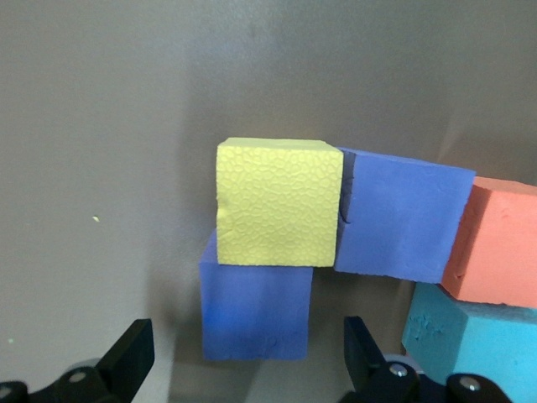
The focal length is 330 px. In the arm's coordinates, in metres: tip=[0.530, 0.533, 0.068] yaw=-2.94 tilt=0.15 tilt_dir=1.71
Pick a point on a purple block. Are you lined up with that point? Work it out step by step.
Purple block: at (254, 306)
Spot straight below the gripper: (250, 309)
Error right in the image ≈ 0.002 m
Error up in the image ≈ 0.002 m
Image right, in the arm's axes = (cos(yaw), sin(yaw)) = (cos(-2.94), sin(-2.94)) = (-0.980, -0.200)
Image up, in the arm's axes = (-sin(yaw), cos(yaw)) = (0.200, -0.980)
Move = error right × image right + error up × image up = 0.002 × (-0.980, -0.200) + 0.002 × (0.200, -0.980) = (-0.002, -0.002) m
Target = tip + move = (0.530, 0.533) + (-0.002, -0.002) = (0.528, 0.531) m
Length of the move = √((-0.002)² + (-0.002)²) = 0.003 m
Lined up (within 0.02 m)? 0.003 < 0.02, so yes
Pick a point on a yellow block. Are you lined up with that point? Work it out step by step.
Yellow block: at (278, 186)
Spot straight below the gripper: (250, 309)
Error right in the image ≈ 0.016 m
Error up in the image ≈ 0.067 m
Image right, in the arm's axes = (cos(yaw), sin(yaw)) = (cos(-2.94), sin(-2.94)) = (-0.980, -0.200)
Image up, in the arm's axes = (-sin(yaw), cos(yaw)) = (0.200, -0.980)
Move = error right × image right + error up × image up = 0.016 × (-0.980, -0.200) + 0.067 × (0.200, -0.980) = (-0.002, -0.069) m
Target = tip + move = (0.530, 0.533) + (-0.002, -0.069) = (0.528, 0.464) m
Length of the move = √((-0.002)² + (-0.069)²) = 0.069 m
Lined up (within 0.02 m)? 0.069 ≥ 0.02, so no
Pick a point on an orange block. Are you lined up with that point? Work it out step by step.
Orange block: at (491, 268)
Spot straight below the gripper: (250, 309)
Error right in the image ≈ 0.126 m
Error up in the image ≈ 0.022 m
Image right, in the arm's axes = (cos(yaw), sin(yaw)) = (cos(-2.94), sin(-2.94)) = (-0.980, -0.200)
Image up, in the arm's axes = (-sin(yaw), cos(yaw)) = (0.200, -0.980)
Move = error right × image right + error up × image up = 0.126 × (-0.980, -0.200) + 0.022 × (0.200, -0.980) = (-0.119, -0.047) m
Target = tip + move = (0.530, 0.533) + (-0.119, -0.047) = (0.411, 0.486) m
Length of the move = √((-0.119)² + (-0.047)²) = 0.128 m
Lined up (within 0.02 m)? 0.128 ≥ 0.02, so no
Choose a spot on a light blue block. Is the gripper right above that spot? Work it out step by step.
Light blue block: at (451, 336)
Spot straight below the gripper: (250, 309)
Error right in the image ≈ 0.117 m
Error up in the image ≈ -0.026 m
Image right, in the arm's axes = (cos(yaw), sin(yaw)) = (cos(-2.94), sin(-2.94)) = (-0.980, -0.200)
Image up, in the arm's axes = (-sin(yaw), cos(yaw)) = (0.200, -0.980)
Move = error right × image right + error up × image up = 0.117 × (-0.980, -0.200) + (-0.026) × (0.200, -0.980) = (-0.120, 0.002) m
Target = tip + move = (0.530, 0.533) + (-0.120, 0.002) = (0.410, 0.535) m
Length of the move = √((-0.120)² + 0.002²) = 0.120 m
Lined up (within 0.02 m)? 0.120 ≥ 0.02, so no
